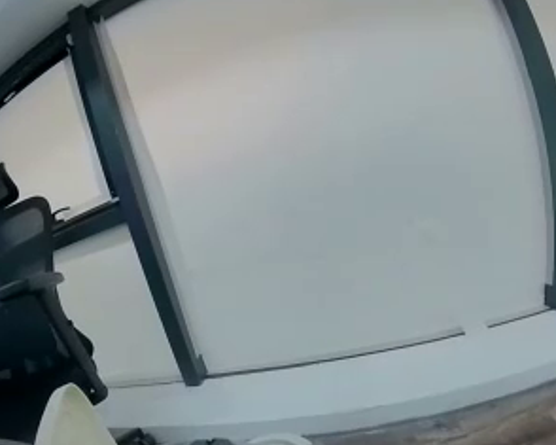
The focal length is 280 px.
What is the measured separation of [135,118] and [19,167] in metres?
0.676

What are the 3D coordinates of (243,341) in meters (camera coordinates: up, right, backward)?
(-0.492, -0.134, -1.113)

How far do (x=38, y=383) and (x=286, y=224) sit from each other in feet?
3.241

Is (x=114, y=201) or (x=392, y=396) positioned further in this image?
(x=114, y=201)

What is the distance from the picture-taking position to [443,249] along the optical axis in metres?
1.065

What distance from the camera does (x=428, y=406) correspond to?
2.510 ft

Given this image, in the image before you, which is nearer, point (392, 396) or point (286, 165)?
point (392, 396)

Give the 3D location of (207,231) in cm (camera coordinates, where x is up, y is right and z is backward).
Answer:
(-3.1, -27.0, -108.8)

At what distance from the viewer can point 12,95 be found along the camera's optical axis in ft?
3.325

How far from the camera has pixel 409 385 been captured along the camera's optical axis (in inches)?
32.93

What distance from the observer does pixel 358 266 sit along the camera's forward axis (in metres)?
1.078

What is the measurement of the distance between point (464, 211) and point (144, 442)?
1472mm

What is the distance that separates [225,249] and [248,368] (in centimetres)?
53.2

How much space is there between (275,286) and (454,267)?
70.2 cm

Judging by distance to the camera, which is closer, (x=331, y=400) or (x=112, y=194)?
(x=331, y=400)

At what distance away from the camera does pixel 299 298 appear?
1093mm

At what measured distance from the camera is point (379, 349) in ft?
3.573

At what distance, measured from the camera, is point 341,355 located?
1.099 meters

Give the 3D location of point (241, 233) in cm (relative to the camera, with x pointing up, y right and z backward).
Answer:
(-4.0, -13.7, -108.5)

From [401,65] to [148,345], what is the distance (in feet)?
5.005

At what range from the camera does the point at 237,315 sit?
1106 mm
